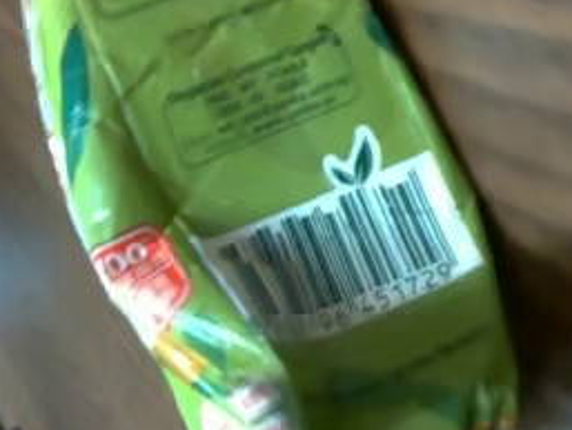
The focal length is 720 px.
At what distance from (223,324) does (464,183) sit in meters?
0.040

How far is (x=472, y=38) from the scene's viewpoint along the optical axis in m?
0.100

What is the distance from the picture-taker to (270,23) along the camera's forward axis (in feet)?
0.340

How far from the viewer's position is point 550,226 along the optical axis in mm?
98

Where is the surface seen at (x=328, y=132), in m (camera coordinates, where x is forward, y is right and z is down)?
(0.103, 0.006, -0.012)

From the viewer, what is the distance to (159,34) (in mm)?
101

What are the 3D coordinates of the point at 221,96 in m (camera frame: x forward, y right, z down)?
(0.102, -0.009, -0.016)

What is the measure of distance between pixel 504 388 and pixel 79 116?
0.232 feet

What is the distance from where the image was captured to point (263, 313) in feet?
0.322

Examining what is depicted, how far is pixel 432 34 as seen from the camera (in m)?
0.106

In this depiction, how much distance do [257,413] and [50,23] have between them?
0.061 metres

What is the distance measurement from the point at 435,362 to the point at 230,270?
31 mm

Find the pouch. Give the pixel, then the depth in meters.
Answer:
[250, 170], 0.101 meters

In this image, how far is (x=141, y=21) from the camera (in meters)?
0.101

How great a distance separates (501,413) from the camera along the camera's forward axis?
0.333ft
